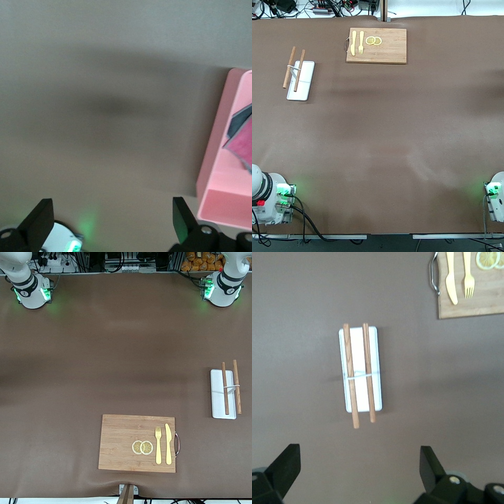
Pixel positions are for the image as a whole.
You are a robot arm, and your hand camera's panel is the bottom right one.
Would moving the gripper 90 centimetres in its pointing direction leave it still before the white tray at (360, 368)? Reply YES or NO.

NO

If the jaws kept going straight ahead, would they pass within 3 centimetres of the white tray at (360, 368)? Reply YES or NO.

NO

